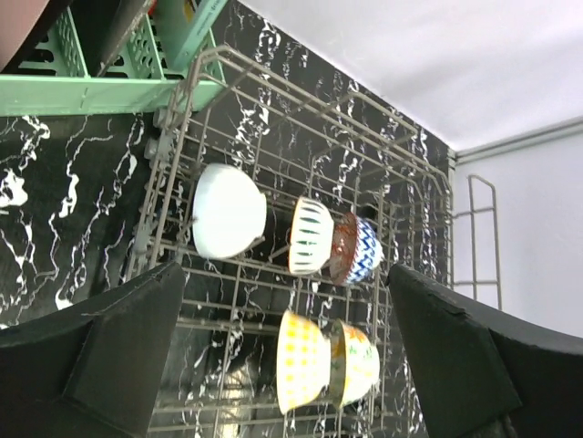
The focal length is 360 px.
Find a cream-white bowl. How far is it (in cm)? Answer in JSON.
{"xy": [230, 205], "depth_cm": 39.9}
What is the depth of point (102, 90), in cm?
39.0
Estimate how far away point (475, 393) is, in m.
0.08
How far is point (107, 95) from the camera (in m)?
0.40
